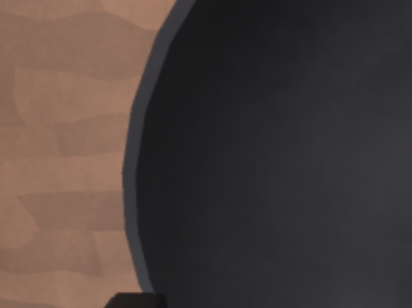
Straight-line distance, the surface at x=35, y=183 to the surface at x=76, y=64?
Just about 47 mm.
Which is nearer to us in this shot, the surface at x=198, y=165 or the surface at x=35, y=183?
That would be the surface at x=198, y=165.
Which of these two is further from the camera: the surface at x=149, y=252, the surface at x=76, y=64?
The more distant is the surface at x=76, y=64.
